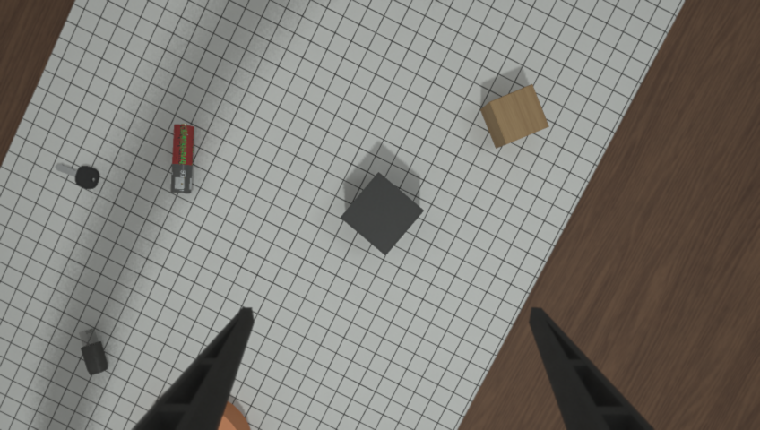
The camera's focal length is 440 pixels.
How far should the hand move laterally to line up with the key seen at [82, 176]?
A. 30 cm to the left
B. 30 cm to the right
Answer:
A. 30 cm to the left
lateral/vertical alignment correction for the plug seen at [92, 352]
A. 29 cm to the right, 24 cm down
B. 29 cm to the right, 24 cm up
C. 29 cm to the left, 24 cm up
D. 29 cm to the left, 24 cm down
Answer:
D. 29 cm to the left, 24 cm down
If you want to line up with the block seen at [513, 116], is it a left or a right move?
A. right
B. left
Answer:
A. right
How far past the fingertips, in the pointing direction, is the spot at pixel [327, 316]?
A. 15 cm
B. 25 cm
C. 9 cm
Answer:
B. 25 cm
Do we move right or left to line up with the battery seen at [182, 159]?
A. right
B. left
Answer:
B. left
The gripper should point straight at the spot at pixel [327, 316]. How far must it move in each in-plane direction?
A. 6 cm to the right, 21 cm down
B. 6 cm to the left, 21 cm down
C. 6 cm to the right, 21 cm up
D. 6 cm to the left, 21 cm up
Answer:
B. 6 cm to the left, 21 cm down
